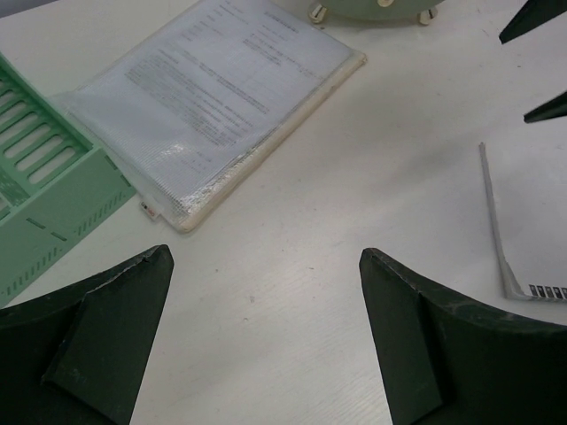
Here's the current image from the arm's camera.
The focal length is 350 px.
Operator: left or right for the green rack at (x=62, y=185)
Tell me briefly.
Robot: Easy: left.
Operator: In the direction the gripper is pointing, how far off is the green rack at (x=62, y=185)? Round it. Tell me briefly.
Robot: Close to 12 centimetres.
